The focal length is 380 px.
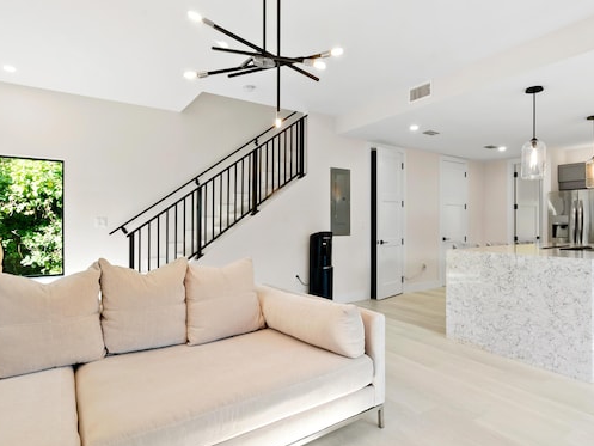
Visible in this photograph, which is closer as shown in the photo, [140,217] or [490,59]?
[490,59]

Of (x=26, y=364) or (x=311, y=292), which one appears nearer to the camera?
(x=26, y=364)

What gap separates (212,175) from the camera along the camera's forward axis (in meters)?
5.66

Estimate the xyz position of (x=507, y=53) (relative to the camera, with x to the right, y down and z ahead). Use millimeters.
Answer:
(1894, -1526, 3199)

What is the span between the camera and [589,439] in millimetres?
2060

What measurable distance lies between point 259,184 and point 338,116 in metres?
1.54

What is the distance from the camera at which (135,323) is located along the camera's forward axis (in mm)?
2352

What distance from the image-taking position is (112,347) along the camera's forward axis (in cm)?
231

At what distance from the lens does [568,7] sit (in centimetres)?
254

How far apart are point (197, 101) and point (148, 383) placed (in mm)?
4474

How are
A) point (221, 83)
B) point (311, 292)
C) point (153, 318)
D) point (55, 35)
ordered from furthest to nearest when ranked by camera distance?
point (311, 292)
point (221, 83)
point (55, 35)
point (153, 318)

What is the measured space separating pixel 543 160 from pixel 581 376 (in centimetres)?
186

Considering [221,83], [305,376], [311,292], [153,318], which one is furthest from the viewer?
[311,292]

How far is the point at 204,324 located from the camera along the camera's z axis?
8.22 ft

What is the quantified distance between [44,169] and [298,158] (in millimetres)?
3052

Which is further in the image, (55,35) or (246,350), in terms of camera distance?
(55,35)

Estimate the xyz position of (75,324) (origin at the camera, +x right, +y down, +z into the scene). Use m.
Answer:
(-1.21, 0.56, 2.20)

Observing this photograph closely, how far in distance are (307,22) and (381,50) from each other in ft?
2.66

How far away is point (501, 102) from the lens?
383 centimetres

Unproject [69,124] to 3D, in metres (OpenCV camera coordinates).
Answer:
(-2.66, -1.16, 4.68)

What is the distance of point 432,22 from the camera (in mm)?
2819

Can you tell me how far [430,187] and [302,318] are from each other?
5.09 meters

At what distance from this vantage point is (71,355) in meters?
2.17
